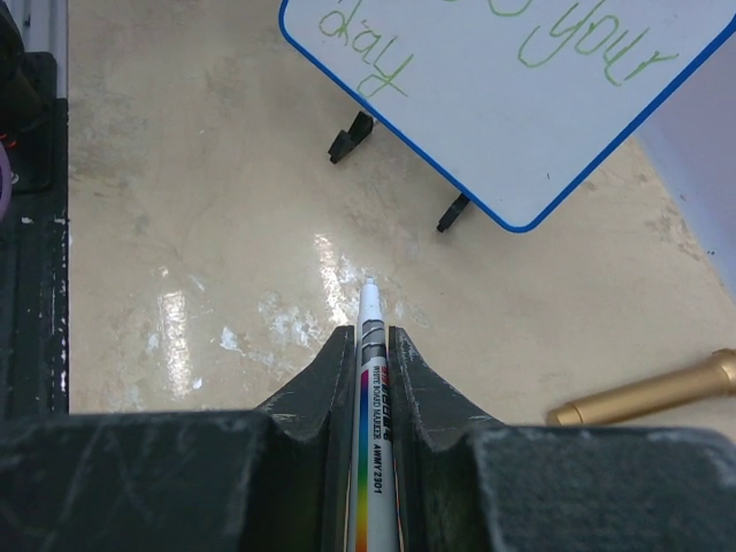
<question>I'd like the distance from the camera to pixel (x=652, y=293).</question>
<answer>510 millimeters</answer>
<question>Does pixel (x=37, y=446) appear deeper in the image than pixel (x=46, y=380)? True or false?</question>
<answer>False</answer>
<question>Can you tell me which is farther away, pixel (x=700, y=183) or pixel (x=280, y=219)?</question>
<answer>Pixel (x=700, y=183)</answer>
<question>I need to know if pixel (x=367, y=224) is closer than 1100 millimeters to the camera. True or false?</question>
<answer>True</answer>
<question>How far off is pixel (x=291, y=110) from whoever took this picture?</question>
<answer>555 millimeters</answer>
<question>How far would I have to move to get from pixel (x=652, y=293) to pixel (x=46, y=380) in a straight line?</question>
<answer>619 millimeters</answer>
